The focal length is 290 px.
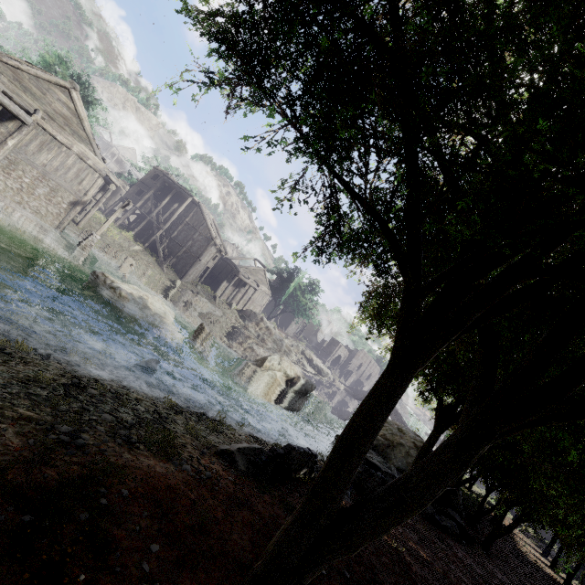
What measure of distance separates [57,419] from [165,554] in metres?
3.12

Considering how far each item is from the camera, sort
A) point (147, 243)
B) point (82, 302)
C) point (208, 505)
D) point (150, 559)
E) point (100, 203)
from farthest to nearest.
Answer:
point (147, 243), point (100, 203), point (82, 302), point (208, 505), point (150, 559)

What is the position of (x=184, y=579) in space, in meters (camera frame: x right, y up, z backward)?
(-1.23, -3.27, -3.32)

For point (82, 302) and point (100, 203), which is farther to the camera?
point (100, 203)

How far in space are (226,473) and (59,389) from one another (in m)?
4.02

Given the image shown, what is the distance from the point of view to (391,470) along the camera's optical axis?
15805 mm

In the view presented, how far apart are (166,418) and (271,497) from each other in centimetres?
356

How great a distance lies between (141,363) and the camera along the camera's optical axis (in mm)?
11727

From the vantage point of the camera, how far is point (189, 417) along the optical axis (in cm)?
928

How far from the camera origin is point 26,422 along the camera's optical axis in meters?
4.52

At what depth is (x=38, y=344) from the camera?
8.40 metres

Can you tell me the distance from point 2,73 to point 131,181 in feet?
85.7

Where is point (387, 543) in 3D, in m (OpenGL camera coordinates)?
(2.54, -6.74, -7.86)

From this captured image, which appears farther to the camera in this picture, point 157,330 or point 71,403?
point 157,330

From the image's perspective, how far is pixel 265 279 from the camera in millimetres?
50156

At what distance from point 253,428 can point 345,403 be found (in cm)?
4496

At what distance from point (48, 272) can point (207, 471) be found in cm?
1628

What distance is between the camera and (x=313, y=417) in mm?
27500

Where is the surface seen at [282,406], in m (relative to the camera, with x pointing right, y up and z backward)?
(-0.81, -9.59, -24.66)

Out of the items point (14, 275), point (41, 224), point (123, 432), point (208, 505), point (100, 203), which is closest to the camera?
point (208, 505)

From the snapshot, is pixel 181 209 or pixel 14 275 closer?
pixel 14 275

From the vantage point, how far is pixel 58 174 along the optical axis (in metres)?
20.8

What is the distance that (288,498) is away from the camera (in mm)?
6852
